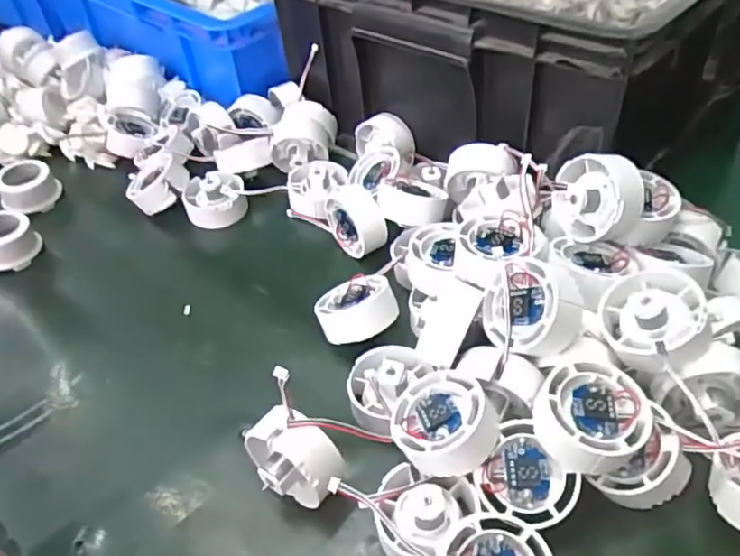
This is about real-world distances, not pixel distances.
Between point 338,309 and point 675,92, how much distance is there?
346 millimetres

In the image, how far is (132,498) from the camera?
0.36m

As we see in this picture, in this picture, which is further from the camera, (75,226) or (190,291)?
(75,226)

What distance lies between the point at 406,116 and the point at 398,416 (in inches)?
12.25

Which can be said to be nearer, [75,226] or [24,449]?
[24,449]

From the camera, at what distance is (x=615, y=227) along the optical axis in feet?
1.21

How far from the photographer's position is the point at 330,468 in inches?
12.50

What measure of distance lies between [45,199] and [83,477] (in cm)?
30.8

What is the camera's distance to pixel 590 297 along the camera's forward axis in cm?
35.6

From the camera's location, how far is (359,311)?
41.0 cm

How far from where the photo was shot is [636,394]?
1.024ft

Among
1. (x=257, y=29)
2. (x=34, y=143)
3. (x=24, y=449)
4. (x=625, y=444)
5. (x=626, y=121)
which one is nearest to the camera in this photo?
(x=625, y=444)

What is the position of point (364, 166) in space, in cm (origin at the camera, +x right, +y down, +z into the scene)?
(-0.5, -9.9, 53.6)

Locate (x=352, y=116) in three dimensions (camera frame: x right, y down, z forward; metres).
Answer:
(-0.017, -0.155, 0.582)

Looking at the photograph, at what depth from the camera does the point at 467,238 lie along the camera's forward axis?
389 millimetres

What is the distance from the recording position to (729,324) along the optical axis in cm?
33.7

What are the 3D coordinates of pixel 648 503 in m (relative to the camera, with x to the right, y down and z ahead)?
(0.145, 0.117, 0.314)

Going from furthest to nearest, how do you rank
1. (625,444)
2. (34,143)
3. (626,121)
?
(34,143) > (626,121) > (625,444)

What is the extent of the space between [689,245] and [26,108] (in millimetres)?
653

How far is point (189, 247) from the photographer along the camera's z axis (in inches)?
21.27

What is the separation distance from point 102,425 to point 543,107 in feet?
1.27

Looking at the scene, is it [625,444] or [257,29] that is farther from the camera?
[257,29]

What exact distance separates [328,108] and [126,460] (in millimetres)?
359
